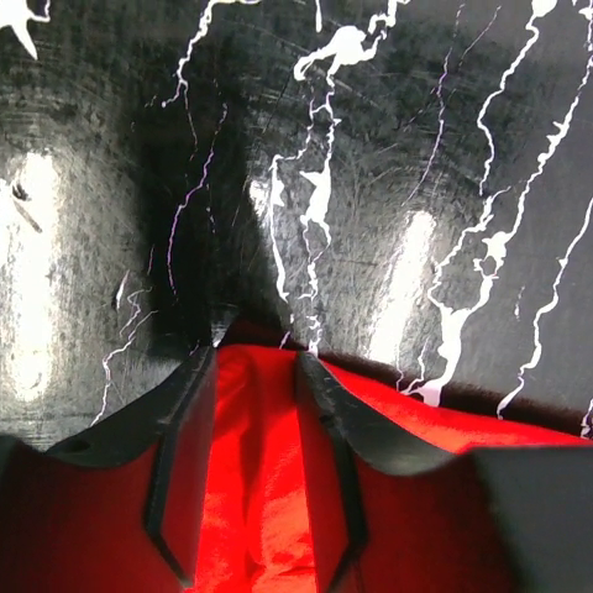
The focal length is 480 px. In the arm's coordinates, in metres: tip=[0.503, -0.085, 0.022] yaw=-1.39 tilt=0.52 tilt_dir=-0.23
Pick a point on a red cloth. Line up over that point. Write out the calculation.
Red cloth: pixel (255, 544)
Where the gripper would land: (255, 363)
Error right in the image ~ 0.000 m
Error up in the image ~ -0.071 m
Image right, in the arm's axes = (cos(yaw), sin(yaw)) = (cos(-1.39), sin(-1.39)) = (0.180, -0.984)
Image up, in the arm's axes = (-sin(yaw), cos(yaw)) = (0.984, 0.180)
Move = error right * image right + error up * image up = 0.000 * (0.180, -0.984) + (-0.071) * (0.984, 0.180) = (-0.070, -0.013) m
Goal = tip + move = (0.503, -0.085) + (-0.070, -0.013) = (0.433, -0.098) m
Distance to move = sqrt((-0.070)**2 + (-0.013)**2) = 0.071 m
Lined up before the move (within 0.02 m)? 0.071 >= 0.02, so no
